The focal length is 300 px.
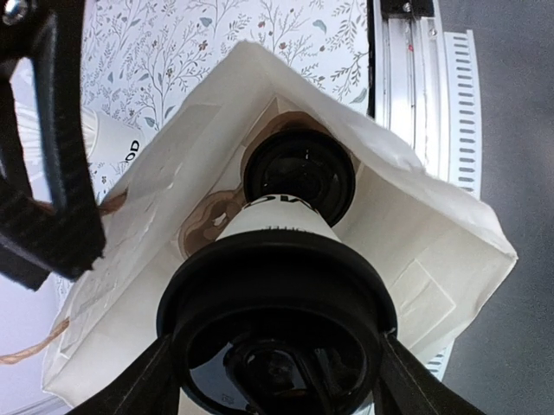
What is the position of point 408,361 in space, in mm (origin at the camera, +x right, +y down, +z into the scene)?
(38, 46, 71)

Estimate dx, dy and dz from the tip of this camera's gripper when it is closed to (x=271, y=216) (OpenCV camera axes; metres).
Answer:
(-0.002, -0.046, 0.028)

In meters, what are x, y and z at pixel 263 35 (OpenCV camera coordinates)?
(-0.016, -0.241, 0.377)

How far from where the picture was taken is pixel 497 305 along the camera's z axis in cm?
26.0

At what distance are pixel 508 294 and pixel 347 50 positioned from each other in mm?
355

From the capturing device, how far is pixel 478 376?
0.860 ft

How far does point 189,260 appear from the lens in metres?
0.089

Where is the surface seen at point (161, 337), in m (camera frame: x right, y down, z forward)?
(-0.038, 0.045, 0.087)

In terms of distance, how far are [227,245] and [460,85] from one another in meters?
0.335

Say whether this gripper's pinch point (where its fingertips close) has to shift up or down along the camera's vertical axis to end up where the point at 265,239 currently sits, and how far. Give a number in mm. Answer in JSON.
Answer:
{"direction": "up", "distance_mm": 41}

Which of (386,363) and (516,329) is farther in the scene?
(516,329)

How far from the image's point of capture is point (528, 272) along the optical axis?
0.246 metres

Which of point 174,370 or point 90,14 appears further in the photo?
point 90,14

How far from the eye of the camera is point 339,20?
1.097 feet

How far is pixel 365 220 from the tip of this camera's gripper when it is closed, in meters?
0.187

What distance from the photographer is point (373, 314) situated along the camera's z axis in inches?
3.33

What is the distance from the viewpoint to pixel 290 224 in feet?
0.364

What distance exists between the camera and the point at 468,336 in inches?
10.71

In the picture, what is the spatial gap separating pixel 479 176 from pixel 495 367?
237mm

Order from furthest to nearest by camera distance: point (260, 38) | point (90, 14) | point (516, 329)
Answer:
point (90, 14)
point (260, 38)
point (516, 329)

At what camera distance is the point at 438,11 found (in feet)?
0.923

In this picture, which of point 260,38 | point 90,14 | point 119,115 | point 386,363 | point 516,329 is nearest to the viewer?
point 386,363

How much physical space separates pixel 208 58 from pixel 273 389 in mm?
450

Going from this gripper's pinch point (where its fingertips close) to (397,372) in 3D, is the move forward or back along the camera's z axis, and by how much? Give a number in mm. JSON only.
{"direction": "back", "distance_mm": 24}

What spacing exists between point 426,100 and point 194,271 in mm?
321

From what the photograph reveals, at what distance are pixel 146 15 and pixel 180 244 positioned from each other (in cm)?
50.7
